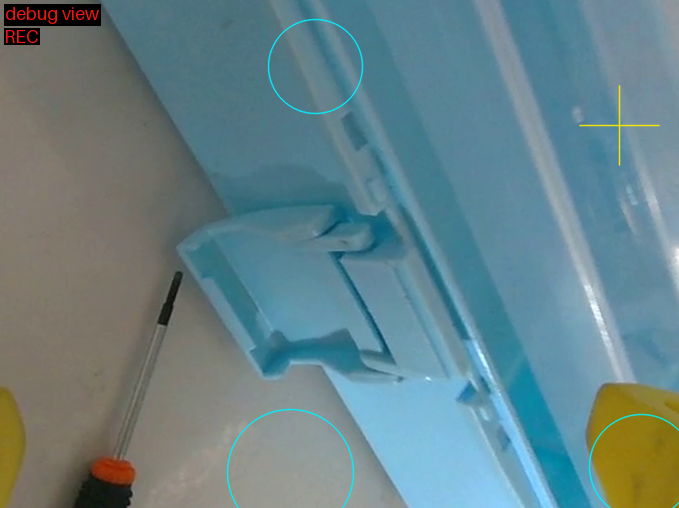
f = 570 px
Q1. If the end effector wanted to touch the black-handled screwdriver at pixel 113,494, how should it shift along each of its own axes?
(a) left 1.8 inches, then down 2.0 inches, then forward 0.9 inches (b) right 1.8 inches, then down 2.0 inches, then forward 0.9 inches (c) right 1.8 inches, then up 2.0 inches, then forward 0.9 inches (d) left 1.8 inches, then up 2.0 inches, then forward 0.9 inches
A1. (a)

